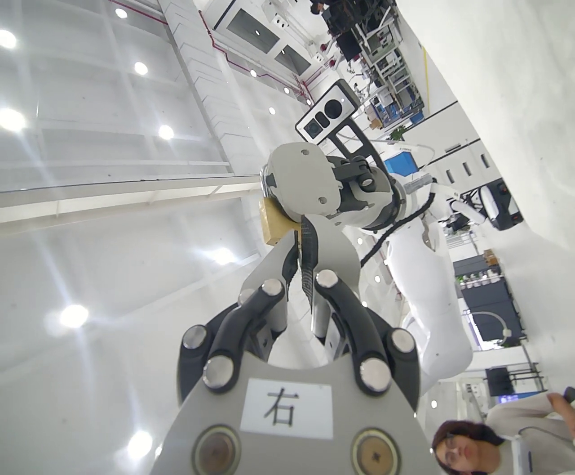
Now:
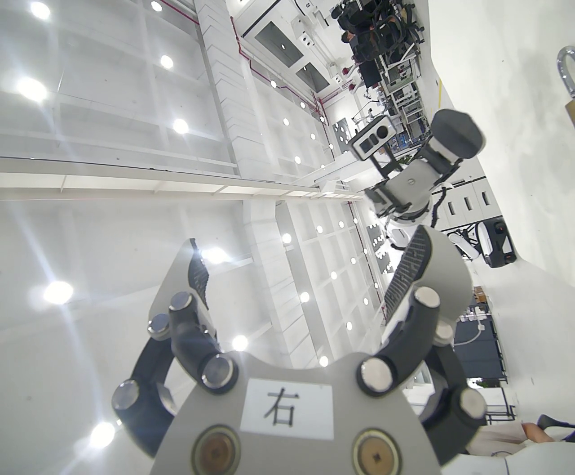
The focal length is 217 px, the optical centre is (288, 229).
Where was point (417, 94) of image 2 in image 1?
[402, 60]
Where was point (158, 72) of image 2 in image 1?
[135, 80]
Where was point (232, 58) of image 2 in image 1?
[206, 53]
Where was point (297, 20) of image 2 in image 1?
[267, 3]
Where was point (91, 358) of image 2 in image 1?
[114, 374]
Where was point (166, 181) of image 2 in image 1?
[159, 191]
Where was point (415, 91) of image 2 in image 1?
[399, 58]
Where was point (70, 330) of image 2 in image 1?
[89, 351]
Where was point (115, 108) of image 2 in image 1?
[97, 125]
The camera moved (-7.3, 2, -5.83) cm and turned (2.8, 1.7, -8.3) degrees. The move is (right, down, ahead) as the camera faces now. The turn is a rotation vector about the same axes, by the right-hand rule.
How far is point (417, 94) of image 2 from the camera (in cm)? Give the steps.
Match in image 1: (402, 60)
Lens distortion: too large to triangulate
Depth by eye ≈ 473.6 cm
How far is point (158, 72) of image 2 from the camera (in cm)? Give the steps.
Match in image 1: (135, 80)
Lens distortion: too large to triangulate
Depth by eye ≈ 341.6 cm
